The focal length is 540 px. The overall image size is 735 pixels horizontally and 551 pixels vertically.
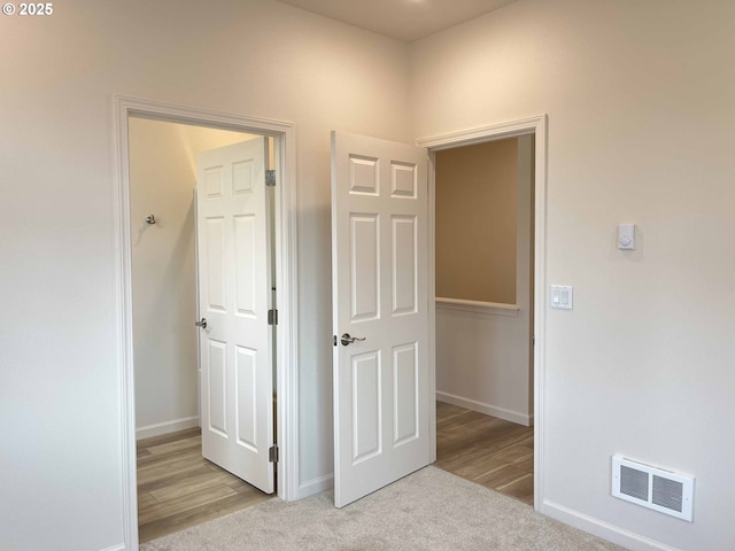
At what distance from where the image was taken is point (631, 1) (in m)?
2.53

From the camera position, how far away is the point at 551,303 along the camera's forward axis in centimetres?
288

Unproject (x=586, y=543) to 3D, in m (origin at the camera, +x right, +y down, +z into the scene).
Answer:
(1.07, 1.31, 2.65)

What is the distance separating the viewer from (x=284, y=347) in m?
3.09

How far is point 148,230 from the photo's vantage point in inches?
163

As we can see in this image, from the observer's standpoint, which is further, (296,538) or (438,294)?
(438,294)

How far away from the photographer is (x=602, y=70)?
264cm

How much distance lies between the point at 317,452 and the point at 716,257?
2324 mm

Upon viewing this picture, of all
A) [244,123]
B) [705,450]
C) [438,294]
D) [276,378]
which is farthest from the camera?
[438,294]

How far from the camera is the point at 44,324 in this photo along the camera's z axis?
7.48 ft

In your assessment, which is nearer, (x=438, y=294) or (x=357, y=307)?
(x=357, y=307)

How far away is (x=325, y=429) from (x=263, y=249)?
1.15m

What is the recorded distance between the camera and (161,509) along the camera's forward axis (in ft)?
10.1

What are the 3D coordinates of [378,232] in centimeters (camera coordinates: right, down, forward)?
(6, -25, 317)

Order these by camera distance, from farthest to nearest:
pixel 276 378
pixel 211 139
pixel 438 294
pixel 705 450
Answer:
pixel 438 294
pixel 211 139
pixel 276 378
pixel 705 450

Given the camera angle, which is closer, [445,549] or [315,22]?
[445,549]

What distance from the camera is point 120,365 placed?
8.12 ft

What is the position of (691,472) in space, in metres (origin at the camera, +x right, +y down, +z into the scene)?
(1.44, 0.88, 2.41)

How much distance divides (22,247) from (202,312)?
1.52 m

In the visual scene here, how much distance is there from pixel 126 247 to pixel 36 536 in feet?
4.20

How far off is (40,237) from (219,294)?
4.34 feet

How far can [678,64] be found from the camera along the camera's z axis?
2.39 metres

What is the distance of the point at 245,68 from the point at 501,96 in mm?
1431
